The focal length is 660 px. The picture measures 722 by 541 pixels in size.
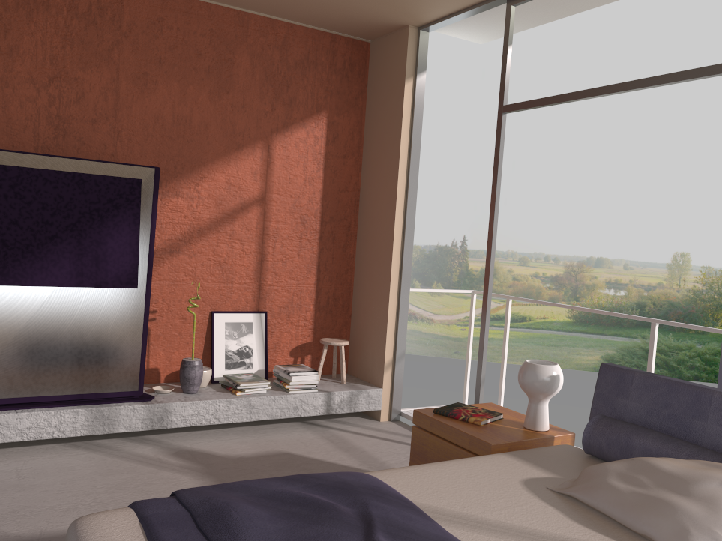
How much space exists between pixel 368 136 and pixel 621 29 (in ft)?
60.5

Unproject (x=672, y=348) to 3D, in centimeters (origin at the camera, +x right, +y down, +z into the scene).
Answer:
(987, 249, 2106)

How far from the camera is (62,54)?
177 inches

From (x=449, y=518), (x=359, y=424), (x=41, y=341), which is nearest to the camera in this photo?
(x=449, y=518)

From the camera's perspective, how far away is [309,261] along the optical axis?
5577 millimetres

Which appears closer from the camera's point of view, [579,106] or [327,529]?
[327,529]

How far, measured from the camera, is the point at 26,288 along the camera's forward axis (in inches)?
162

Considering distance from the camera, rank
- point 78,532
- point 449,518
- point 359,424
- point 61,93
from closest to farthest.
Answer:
point 78,532, point 449,518, point 61,93, point 359,424

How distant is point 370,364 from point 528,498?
10.3 feet

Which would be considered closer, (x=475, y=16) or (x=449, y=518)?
(x=449, y=518)

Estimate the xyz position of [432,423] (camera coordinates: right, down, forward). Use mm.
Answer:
(370, 797, 3449)

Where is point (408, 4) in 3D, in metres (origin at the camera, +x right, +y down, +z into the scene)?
(0.34, -1.90, 4.76)

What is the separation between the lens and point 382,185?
5.46 meters

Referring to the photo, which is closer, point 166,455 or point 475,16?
point 166,455

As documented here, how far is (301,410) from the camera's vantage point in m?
4.99

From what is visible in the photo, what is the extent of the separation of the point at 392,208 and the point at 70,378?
8.69ft

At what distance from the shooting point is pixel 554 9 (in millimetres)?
4662

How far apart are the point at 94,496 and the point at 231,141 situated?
2761mm

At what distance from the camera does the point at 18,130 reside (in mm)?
4409

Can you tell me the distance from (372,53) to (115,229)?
8.74 ft

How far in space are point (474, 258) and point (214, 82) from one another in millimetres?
17565

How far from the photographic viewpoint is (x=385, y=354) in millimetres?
5345

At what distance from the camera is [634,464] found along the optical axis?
2.39 metres
